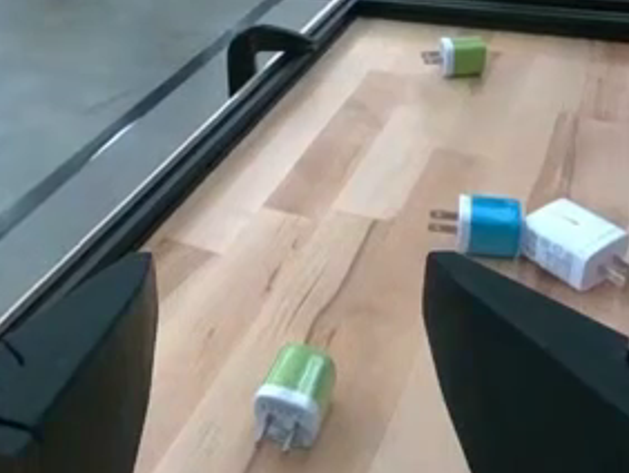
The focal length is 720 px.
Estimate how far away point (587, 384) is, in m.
0.066
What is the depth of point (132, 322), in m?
0.086
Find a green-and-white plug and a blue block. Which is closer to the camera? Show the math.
Green-and-white plug: pixel (295, 393), depth ≈ 31.9 cm
Blue block: pixel (489, 226), depth ≈ 41.5 cm
Comparison: 31.9 < 41.5
Closer to the camera: green-and-white plug
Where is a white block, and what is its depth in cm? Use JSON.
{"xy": [576, 244], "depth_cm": 38.8}
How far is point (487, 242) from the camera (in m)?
0.419
